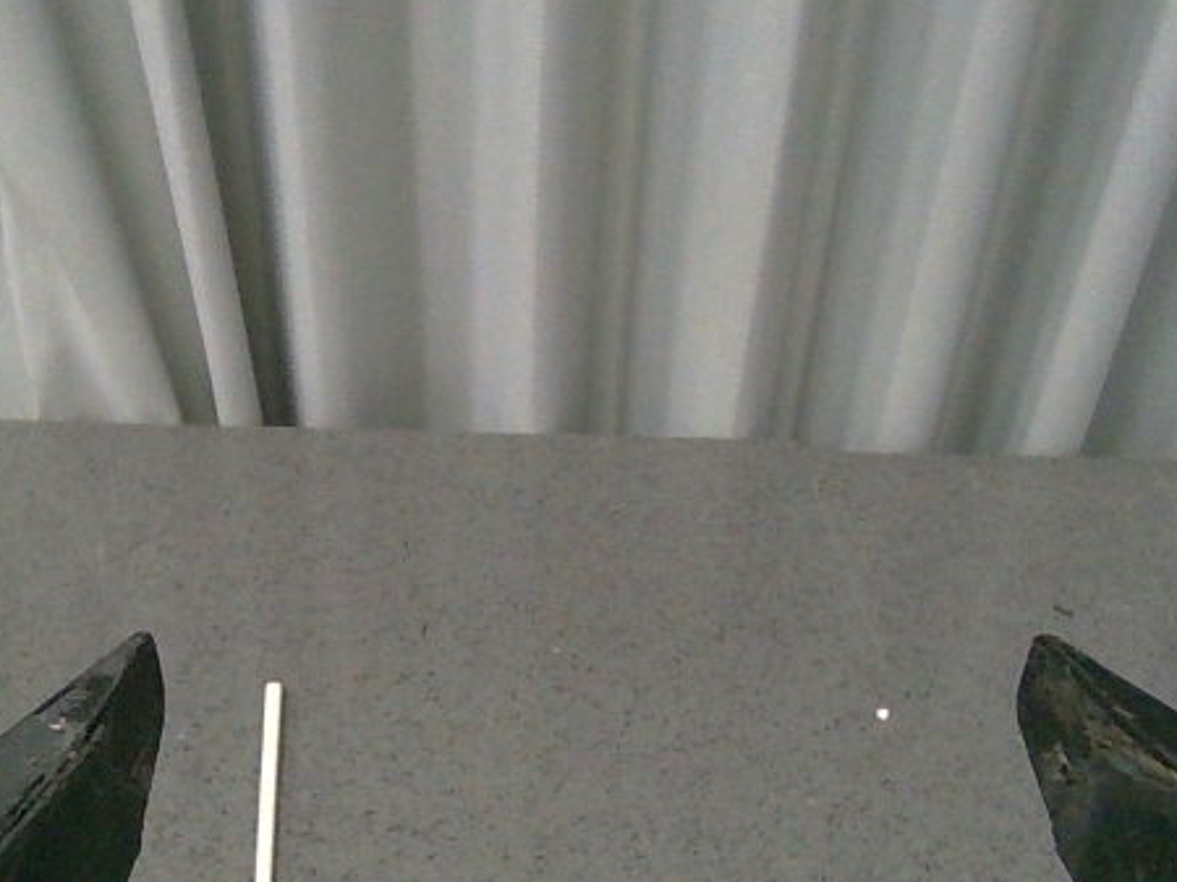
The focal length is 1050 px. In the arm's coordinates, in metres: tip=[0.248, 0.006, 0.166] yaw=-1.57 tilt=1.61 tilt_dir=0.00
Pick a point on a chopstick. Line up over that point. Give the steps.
Chopstick: at (262, 862)
Where the gripper would land: below the image
Gap right in the image ≈ -0.101 m
Gap up in the image ≈ 0.200 m
Image right, in the arm's axes = (cos(yaw), sin(yaw)) = (cos(-1.57), sin(-1.57)) = (0.001, -1.000)
Image up, in the arm's axes = (-sin(yaw), cos(yaw)) = (1.000, 0.001)
Move = gap right · image right + gap up · image up = -0.101 · (0.001, -1.000) + 0.200 · (1.000, 0.001) = (0.200, 0.101) m
Goal = tip + move = (0.248, 0.006) + (0.200, 0.101) = (0.448, 0.107) m
Distance to move = √(0.200² + 0.101²) = 0.224 m
Already lined up (within 0.02 m)? 0.224 ≥ 0.02, so no
